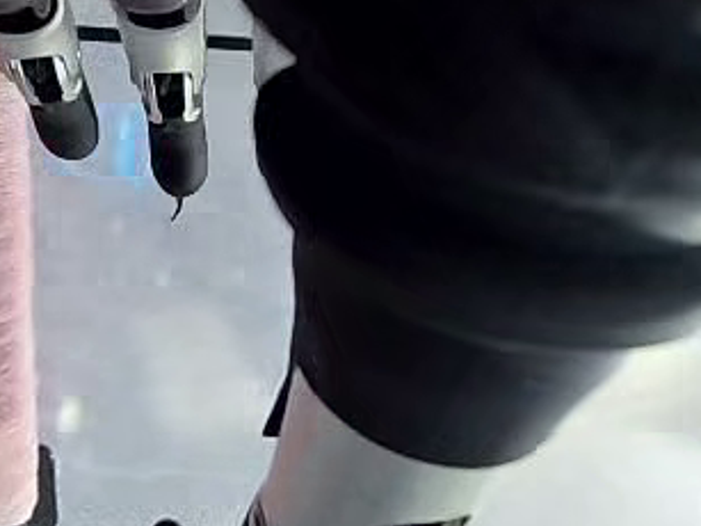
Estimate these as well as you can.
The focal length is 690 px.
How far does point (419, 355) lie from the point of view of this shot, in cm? 7.3 cm
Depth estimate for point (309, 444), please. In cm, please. 9.2 cm
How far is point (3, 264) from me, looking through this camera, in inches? 9.4 in
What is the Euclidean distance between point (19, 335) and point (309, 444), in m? 0.203 m
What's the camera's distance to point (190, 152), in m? 0.216 m
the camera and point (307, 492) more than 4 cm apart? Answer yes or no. yes
